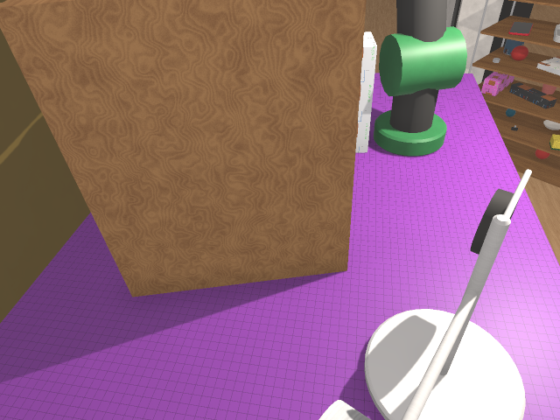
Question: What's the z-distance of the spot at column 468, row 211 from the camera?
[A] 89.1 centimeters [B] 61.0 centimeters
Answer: B

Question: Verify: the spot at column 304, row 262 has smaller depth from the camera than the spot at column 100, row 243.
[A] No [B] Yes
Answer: B

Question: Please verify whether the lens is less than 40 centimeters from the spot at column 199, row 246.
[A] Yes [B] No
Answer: B

